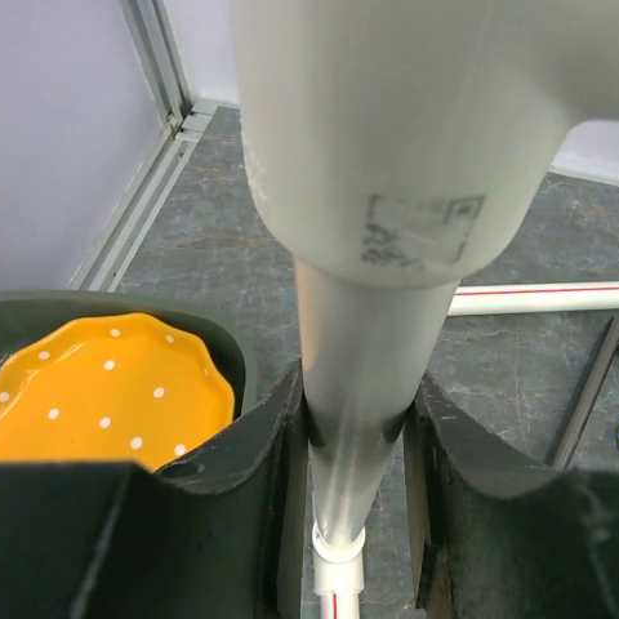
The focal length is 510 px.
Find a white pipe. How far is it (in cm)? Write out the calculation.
Location: (338, 566)
Edges: (314, 570), (363, 570)
Apparent span = 363 − 314 = 49 px
Physical span ≈ 3.1 cm
Distance = focal length × physical span / apparent span = 510 × 3.1 / 49 = 32.3 cm
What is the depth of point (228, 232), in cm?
48.7
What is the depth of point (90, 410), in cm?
36.4
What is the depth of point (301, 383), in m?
0.127
